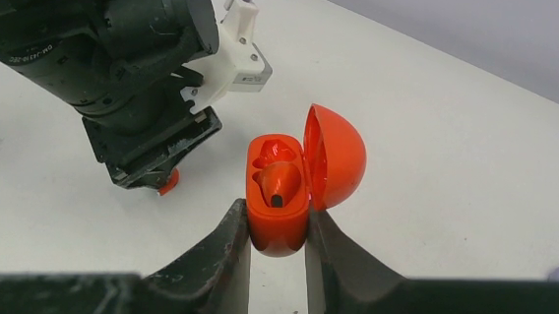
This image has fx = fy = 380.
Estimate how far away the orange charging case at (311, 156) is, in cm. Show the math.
True span ≈ 4.6 cm
Opposite edges: (249, 223), (346, 120)
Span in the image = √((346 - 249)² + (223 - 120)²) = 141 px
Distance = focal length · true span / span in the image = 380 · 4.6 / 141 = 12.4 cm
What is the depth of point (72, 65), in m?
0.22
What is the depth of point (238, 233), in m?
0.11
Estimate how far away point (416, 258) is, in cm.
34.7
